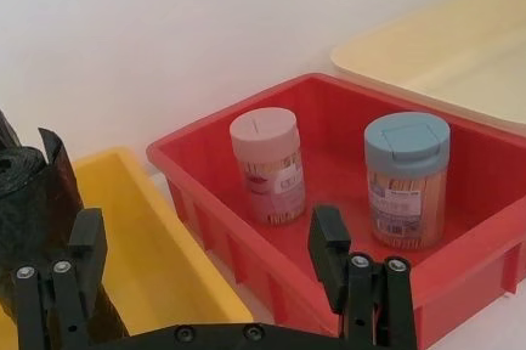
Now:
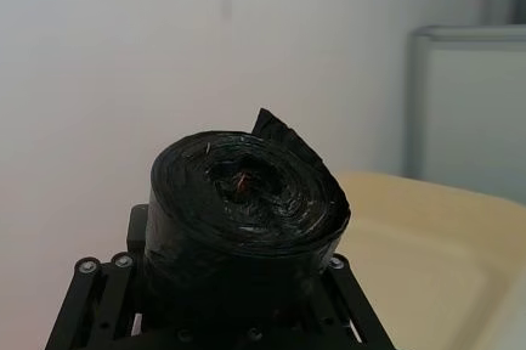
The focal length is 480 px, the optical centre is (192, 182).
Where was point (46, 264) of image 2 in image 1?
[213, 14]
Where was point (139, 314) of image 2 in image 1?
moved
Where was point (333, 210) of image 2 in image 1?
on the gripper
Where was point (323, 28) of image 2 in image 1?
out of view
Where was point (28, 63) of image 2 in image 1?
out of view
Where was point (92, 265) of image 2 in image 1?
on the gripper
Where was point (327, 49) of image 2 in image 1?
out of view
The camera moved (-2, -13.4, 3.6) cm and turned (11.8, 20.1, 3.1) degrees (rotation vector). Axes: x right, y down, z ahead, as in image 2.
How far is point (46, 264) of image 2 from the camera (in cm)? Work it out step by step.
Match in image 1: (213, 14)
Lens distortion: small
Without the rotation = (213, 14) rotated by (-11.8, -20.1, -3.1) degrees = (36, 118)
Disparity in y = 118 − 264 = -146 px
Pixels from centre = 118 − 182 = -64 px
Depth = (focal length × move down − pixels from centre × move ahead) ÷ disparity = (480 × (-13.4) − (-64) × 3.6) ÷ (-146) = (-6432 − (-230.4)) ÷ (-146) = -6201.6 ÷ (-146) = 42.5 cm
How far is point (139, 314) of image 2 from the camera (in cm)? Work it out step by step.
Match in image 1: it moved, so can't triangulate
Depth ≈ 14.4 cm
